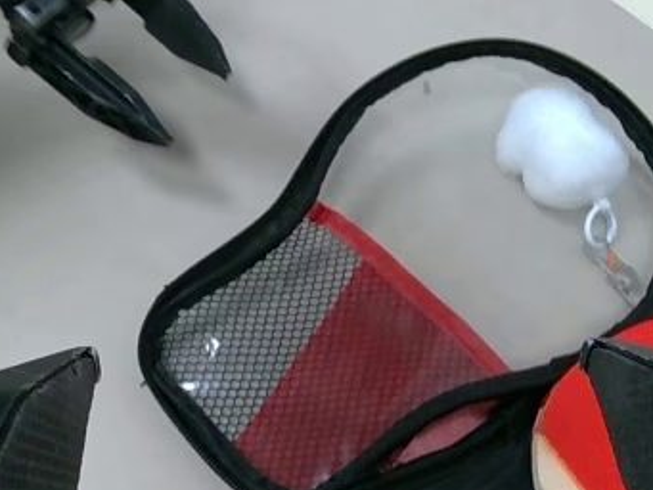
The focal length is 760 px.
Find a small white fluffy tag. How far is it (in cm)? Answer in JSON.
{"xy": [552, 142], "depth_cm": 36.1}
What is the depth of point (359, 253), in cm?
35.0
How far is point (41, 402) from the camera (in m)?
0.083
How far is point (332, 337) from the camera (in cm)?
33.0
